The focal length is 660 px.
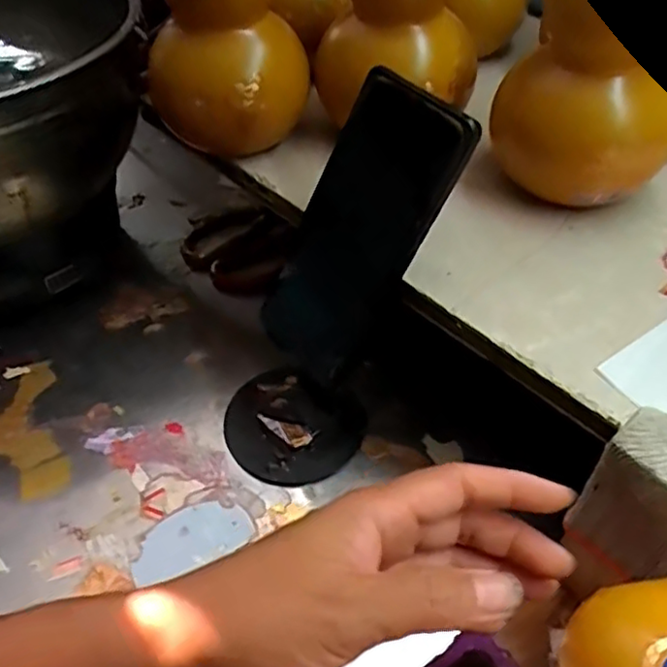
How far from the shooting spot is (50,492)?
41.0 cm

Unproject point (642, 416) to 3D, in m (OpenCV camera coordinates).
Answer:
(0.124, 0.033, 0.262)

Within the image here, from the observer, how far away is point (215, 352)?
49.0 centimetres

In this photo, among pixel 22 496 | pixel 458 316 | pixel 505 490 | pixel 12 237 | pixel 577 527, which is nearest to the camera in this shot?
pixel 505 490

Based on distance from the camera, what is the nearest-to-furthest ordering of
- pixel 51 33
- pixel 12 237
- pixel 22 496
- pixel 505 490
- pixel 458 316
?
pixel 505 490 < pixel 458 316 < pixel 22 496 < pixel 12 237 < pixel 51 33

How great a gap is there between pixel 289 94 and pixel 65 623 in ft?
1.068

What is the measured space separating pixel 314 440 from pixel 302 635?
8.64 inches

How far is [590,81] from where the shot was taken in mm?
348

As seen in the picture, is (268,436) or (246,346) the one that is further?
(246,346)

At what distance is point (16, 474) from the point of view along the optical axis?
1.368 feet

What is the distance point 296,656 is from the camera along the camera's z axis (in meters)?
0.212

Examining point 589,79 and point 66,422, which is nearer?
point 589,79

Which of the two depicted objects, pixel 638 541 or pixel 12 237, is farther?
pixel 12 237

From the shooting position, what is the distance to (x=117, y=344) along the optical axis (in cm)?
49.9

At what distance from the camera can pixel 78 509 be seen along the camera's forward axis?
39.9 cm

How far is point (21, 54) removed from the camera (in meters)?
0.466

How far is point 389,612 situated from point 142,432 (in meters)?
0.269

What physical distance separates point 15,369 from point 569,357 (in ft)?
1.260

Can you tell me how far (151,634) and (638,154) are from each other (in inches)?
13.12

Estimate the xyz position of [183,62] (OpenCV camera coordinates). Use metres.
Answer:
(-0.087, -0.158, 0.383)

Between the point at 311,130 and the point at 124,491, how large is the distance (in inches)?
10.33

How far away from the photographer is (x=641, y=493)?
25.4 cm

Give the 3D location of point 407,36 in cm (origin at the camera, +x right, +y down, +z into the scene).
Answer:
(4.5, -18.1, 40.0)
